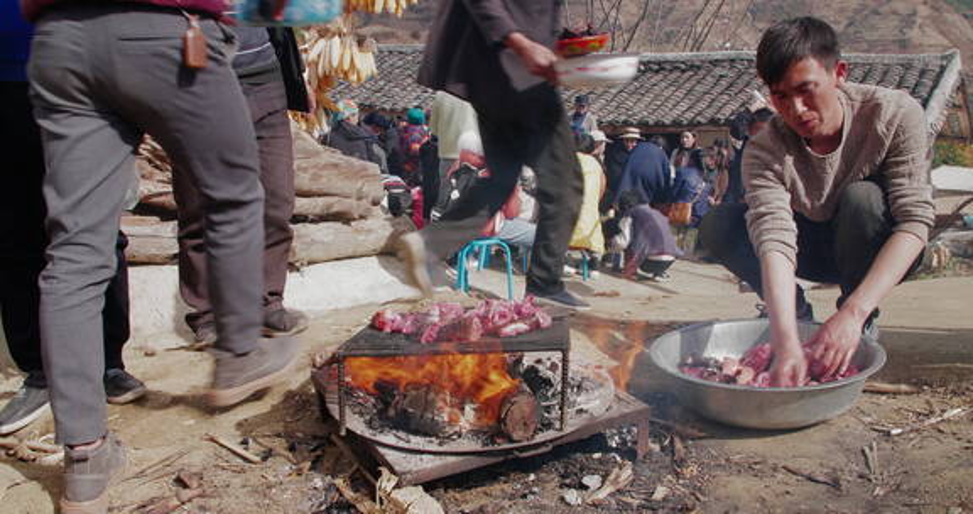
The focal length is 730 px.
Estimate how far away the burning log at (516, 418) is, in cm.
262.7
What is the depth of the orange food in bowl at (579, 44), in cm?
281.2
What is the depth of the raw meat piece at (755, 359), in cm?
327.0
